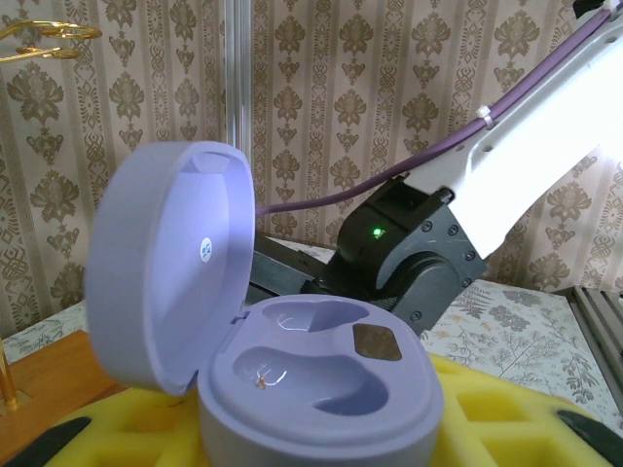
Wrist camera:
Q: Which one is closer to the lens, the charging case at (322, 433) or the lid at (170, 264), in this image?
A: the charging case
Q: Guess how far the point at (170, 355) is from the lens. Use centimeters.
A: around 6.5 cm
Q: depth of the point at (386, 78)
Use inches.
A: around 28.8 in
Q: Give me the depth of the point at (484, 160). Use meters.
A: around 0.212 m
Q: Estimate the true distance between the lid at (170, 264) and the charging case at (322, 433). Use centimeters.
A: around 4.0 cm
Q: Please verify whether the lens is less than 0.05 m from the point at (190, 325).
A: no
